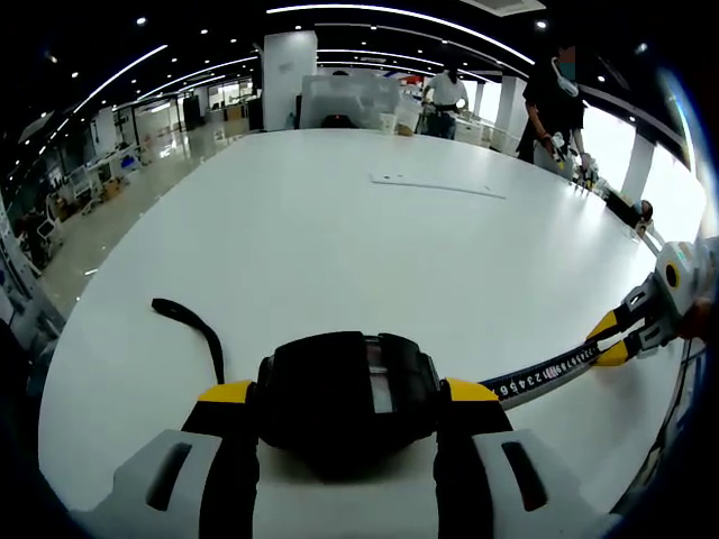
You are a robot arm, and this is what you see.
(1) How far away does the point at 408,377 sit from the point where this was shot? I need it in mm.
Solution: 82
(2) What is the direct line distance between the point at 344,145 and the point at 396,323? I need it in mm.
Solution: 620
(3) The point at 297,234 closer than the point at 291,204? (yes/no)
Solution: yes
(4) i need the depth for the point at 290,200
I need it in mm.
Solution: 352
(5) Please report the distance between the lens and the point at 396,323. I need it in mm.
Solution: 202
